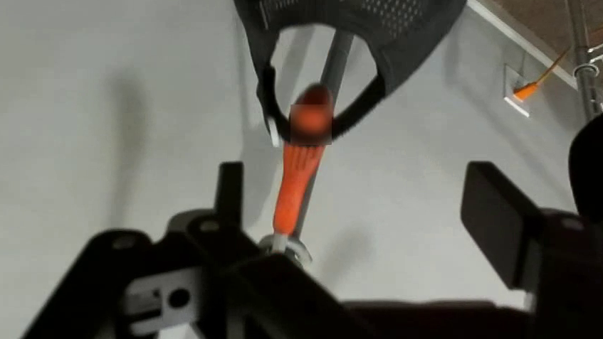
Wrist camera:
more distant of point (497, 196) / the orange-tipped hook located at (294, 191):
orange-tipped hook located at (294, 191)
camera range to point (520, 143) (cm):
118
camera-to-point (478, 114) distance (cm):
113
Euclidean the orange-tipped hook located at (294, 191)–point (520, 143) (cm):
100
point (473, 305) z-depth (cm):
10
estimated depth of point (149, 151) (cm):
66
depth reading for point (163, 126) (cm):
68
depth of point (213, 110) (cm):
74
